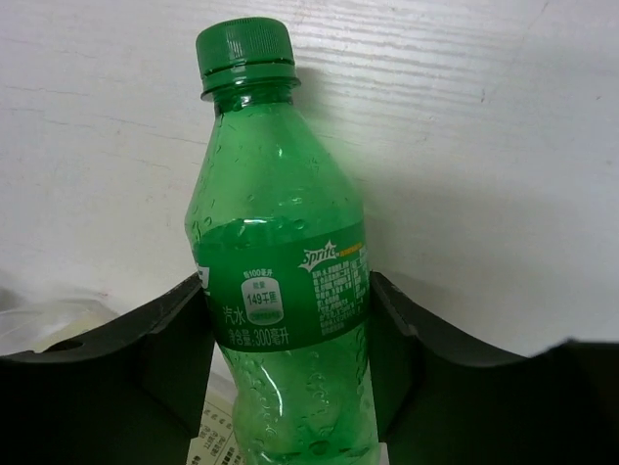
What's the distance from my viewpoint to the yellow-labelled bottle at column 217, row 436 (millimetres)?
Looks like 159 millimetres.
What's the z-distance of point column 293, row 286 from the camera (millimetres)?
Depth: 106 millimetres.
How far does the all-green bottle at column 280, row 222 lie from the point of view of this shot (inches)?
The camera is 4.0 inches from the all-green bottle at column 280, row 222.
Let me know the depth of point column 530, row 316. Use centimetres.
15.5 centimetres, roughly.
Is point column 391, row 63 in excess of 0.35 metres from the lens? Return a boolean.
False
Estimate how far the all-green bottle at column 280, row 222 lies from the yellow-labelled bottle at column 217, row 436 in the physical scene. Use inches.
Close to 4.3 inches.
